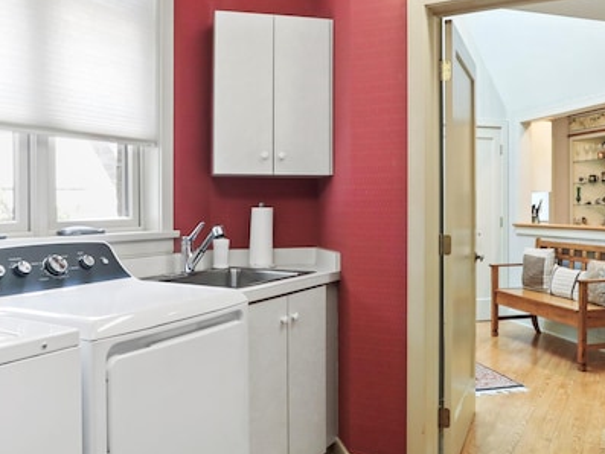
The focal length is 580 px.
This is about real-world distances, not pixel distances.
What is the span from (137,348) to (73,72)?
4.08 ft

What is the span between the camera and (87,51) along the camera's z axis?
91.0 inches

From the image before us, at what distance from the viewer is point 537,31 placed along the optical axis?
5.37 m

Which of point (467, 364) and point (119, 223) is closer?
point (119, 223)

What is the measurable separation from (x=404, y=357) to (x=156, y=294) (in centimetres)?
113

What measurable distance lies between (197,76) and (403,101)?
1024 millimetres

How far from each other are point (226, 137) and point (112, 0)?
732 mm

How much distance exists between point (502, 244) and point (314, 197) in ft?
12.8

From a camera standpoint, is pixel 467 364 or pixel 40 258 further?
pixel 467 364

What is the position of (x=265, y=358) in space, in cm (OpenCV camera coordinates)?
(-14, 50, 226)

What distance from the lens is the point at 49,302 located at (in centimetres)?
170

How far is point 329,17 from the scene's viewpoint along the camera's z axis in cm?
277

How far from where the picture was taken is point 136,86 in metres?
2.50

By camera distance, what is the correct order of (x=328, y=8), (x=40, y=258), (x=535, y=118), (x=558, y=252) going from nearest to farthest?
1. (x=40, y=258)
2. (x=328, y=8)
3. (x=558, y=252)
4. (x=535, y=118)

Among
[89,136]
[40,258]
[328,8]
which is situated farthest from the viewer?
[328,8]

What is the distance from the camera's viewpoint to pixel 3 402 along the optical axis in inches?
47.7

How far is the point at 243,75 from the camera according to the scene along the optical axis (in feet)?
8.59

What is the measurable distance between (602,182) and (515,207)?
7.18ft

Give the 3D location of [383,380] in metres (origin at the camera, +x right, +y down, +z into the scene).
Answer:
(0.34, 0.64, 2.51)

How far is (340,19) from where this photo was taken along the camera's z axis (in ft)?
8.55

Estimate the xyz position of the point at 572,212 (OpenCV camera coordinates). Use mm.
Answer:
(3766, -206, 7985)

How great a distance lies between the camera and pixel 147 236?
8.28 ft

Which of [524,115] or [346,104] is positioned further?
[524,115]
